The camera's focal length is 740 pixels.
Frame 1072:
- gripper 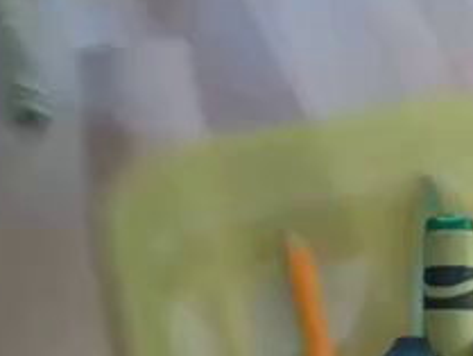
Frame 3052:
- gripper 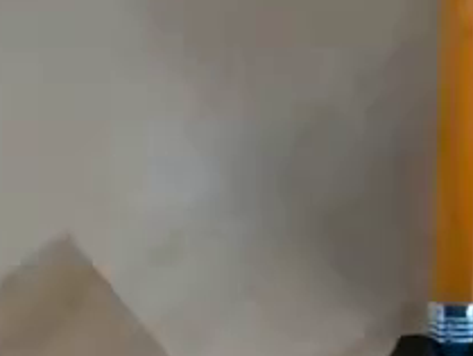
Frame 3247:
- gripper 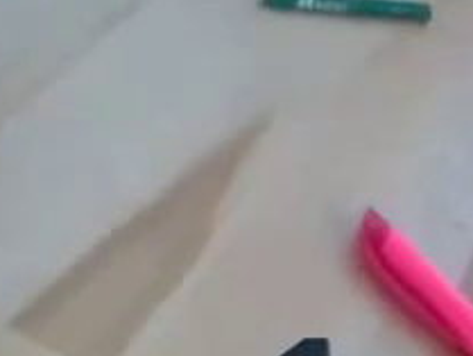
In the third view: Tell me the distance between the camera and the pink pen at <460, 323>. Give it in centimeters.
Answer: 21.7
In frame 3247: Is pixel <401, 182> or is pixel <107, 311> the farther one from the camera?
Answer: pixel <401, 182>
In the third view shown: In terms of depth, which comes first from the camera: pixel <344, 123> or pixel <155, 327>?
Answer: pixel <155, 327>
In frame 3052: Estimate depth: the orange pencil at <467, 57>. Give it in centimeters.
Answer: 9.9
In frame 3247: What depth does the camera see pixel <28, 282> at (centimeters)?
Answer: 22.5
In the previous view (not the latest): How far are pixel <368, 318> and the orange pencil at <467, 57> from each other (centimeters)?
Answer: 4.1
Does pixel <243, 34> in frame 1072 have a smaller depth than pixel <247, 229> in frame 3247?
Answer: Nope
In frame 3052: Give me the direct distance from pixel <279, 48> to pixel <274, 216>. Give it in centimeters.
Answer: 2.4
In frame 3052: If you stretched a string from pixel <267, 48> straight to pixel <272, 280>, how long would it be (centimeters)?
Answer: 3.3
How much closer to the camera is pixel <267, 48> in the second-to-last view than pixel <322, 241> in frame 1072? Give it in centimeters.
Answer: 15.4
